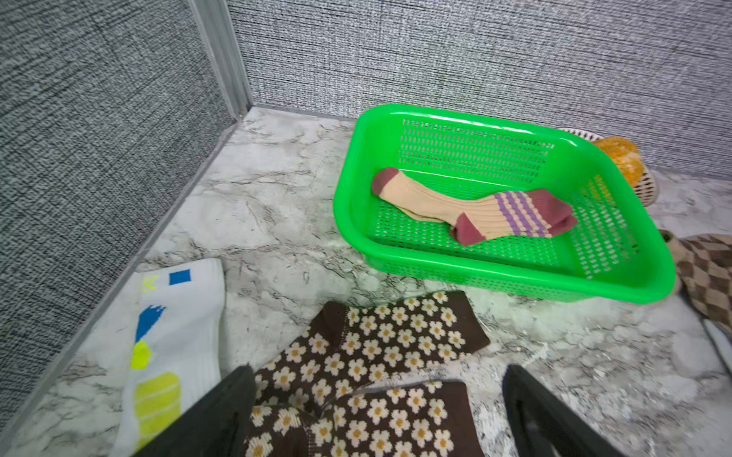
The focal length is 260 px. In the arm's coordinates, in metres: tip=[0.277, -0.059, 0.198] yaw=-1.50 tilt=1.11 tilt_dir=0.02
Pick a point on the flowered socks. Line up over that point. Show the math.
Flowered socks: at (379, 348)
Spot straight below the gripper: (355, 412)
Error right in the image ≈ 0.025 m
Error up in the image ≈ 0.055 m
Image right, in the arm's axes = (cos(yaw), sin(yaw)) = (cos(-1.50), sin(-1.50)) = (0.071, -0.997)
Image up, in the arm's axes = (-sin(yaw), cos(yaw)) = (0.997, 0.071)
Move = error right · image right + error up · image up = 0.025 · (0.071, -0.997) + 0.055 · (0.997, 0.071) = (0.057, -0.021) m
Goal = tip + move = (0.277, -0.059) + (0.057, -0.021) = (0.334, -0.080) m
Distance to move = √(0.057² + (-0.021)²) = 0.061 m
Lined up to begin with (within 0.02 m)? 0.061 ≥ 0.02, so no
